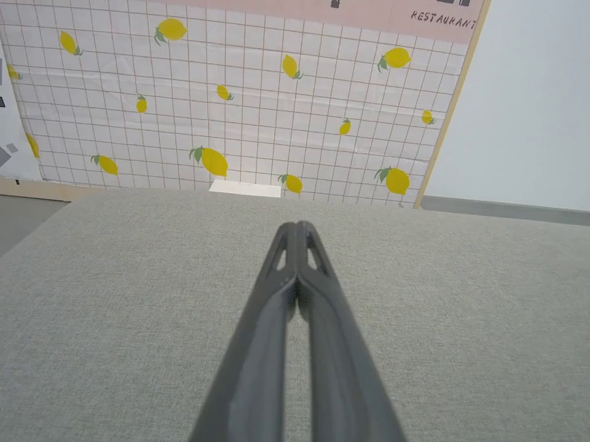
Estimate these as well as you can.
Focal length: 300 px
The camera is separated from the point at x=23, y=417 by 17.4 cm.
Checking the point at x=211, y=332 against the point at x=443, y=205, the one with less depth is the point at x=211, y=332.
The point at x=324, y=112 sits 80.0 cm from the camera.
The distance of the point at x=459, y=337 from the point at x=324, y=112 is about 66.8 cm.
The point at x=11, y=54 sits 69.7 cm from the camera.
